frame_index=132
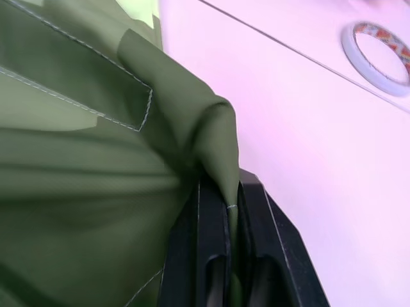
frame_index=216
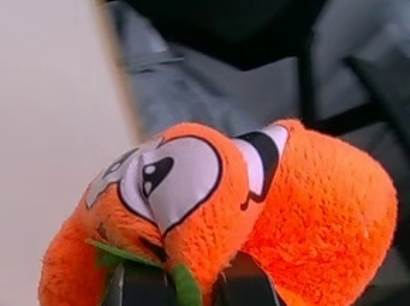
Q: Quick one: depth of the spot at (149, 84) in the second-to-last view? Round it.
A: 9 cm, roughly.
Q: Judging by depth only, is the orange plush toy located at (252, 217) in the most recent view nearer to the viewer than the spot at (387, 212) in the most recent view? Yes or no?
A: yes
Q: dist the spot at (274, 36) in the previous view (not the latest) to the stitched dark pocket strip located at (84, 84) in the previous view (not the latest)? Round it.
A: Around 17 cm, point to point.
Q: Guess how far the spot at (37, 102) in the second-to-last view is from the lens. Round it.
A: Roughly 9 cm from the viewpoint.
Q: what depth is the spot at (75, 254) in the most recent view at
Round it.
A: Around 10 cm.
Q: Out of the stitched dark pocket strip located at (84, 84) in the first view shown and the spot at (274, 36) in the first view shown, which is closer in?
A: The stitched dark pocket strip located at (84, 84) in the first view shown, it seems.
